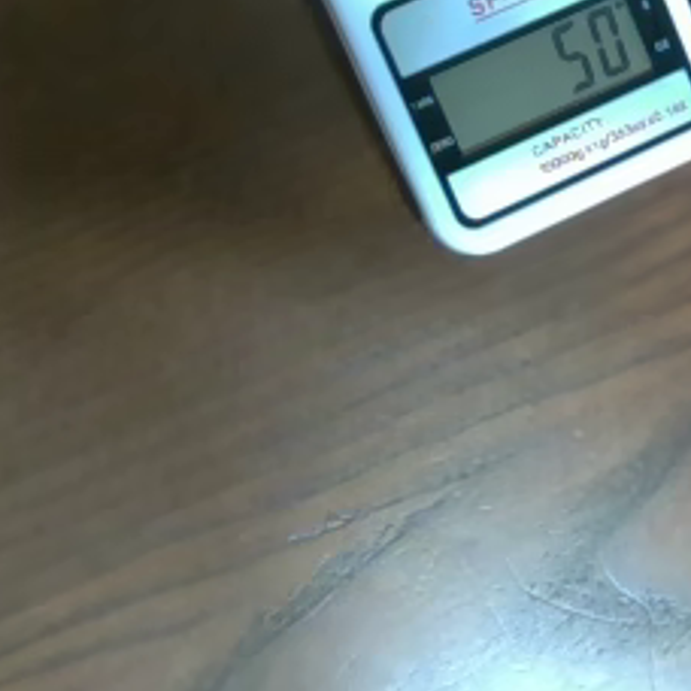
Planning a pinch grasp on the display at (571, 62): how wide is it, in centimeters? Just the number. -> 1.9
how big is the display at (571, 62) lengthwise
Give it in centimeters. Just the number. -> 5.0
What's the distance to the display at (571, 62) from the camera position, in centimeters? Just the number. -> 23.1
